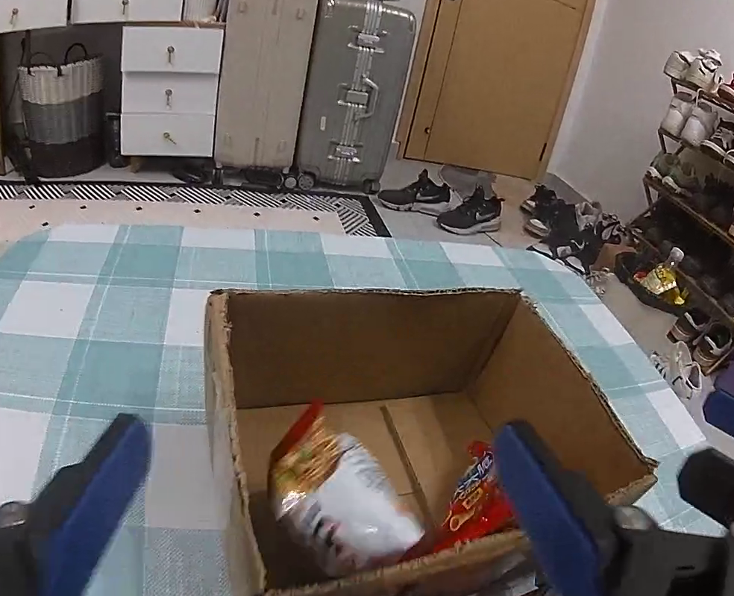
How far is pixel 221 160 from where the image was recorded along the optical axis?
2.071m

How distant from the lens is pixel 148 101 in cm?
182.0

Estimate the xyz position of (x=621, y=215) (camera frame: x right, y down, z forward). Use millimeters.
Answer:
(1781, -564, 2817)

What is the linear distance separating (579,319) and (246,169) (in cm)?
188.3

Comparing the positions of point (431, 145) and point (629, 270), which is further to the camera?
point (431, 145)

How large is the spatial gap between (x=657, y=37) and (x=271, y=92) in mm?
2555

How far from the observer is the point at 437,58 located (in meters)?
2.613

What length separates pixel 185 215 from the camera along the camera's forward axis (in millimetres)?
1705

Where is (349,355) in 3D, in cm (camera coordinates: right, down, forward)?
(-1.3, 4.2, 33.8)

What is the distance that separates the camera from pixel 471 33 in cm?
256.1

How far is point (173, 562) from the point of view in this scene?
251 mm

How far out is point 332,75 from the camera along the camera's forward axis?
200.3 centimetres

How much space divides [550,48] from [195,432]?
11.108ft

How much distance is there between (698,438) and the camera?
1.462 ft

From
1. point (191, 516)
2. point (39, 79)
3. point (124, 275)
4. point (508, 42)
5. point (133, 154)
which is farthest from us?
point (508, 42)

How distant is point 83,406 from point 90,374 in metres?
0.038

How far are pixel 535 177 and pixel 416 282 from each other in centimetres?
320.0

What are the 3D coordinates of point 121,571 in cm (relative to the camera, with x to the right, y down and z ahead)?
(-15.7, 18.2, 23.2)

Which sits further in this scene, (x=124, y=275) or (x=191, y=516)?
(x=124, y=275)

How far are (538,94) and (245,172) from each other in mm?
2205

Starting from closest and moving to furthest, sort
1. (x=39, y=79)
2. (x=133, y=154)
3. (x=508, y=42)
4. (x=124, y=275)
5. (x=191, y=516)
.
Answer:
(x=191, y=516), (x=124, y=275), (x=39, y=79), (x=133, y=154), (x=508, y=42)

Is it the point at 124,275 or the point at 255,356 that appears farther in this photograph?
the point at 124,275

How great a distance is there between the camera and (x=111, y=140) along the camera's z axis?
194.5cm
